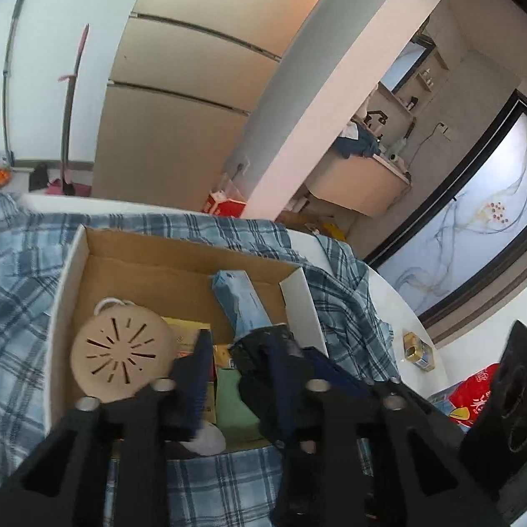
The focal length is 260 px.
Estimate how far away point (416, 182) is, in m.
1.507
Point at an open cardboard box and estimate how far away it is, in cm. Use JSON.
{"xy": [174, 256], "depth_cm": 24.6}
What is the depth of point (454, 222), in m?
1.327
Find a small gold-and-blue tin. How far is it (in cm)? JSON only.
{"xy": [417, 350], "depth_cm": 36.0}
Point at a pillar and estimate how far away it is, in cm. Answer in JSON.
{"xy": [319, 102], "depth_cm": 88.3}
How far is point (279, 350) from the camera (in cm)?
10.3
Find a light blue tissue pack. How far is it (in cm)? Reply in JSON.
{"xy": [236, 298], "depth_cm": 23.2}
